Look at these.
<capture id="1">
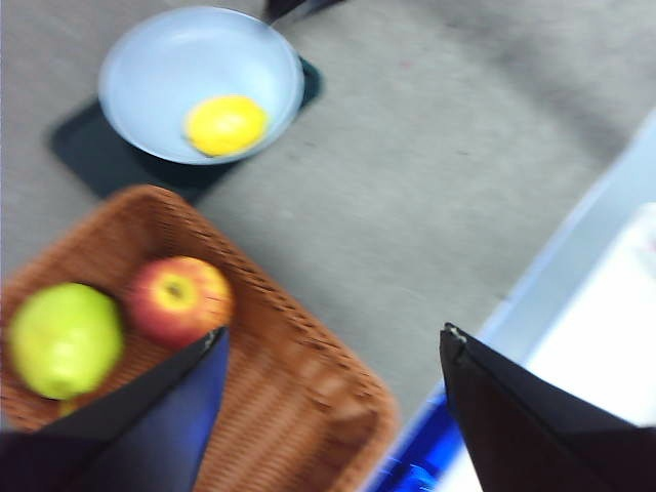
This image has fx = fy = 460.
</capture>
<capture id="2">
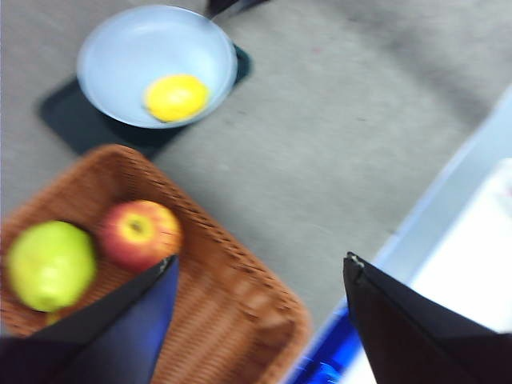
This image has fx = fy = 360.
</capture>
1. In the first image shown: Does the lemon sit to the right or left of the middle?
Left
